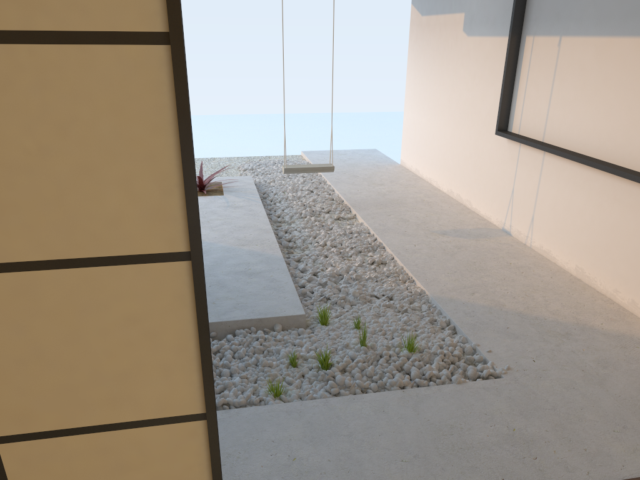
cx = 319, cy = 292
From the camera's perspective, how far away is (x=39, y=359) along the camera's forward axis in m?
0.74

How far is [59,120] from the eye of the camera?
0.63 metres

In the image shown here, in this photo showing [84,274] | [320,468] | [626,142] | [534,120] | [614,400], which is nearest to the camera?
[84,274]

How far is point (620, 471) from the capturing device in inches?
81.0

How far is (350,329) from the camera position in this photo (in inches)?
121

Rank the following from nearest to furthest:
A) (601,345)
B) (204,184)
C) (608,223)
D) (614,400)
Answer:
1. (614,400)
2. (601,345)
3. (608,223)
4. (204,184)

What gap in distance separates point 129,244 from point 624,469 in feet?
6.81

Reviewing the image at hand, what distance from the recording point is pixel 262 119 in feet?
50.9

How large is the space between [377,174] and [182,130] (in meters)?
5.94

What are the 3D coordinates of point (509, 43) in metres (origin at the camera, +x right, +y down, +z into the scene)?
(1.41, -1.85, 4.11)

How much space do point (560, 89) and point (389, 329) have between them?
2091mm

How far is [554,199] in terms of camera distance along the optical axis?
390cm

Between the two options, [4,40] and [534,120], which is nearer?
[4,40]

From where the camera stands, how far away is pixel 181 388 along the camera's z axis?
81 centimetres

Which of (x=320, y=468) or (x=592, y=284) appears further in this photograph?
(x=592, y=284)

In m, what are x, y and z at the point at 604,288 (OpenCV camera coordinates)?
(1.78, -0.02, 3.46)

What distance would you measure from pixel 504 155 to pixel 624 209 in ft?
4.70

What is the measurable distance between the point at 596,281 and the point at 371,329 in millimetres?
1584

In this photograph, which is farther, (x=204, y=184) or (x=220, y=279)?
(x=204, y=184)

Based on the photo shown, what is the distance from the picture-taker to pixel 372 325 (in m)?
3.11

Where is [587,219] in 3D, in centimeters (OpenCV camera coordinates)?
(173, -47, 357)

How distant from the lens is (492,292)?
349 centimetres

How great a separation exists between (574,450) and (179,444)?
5.99ft
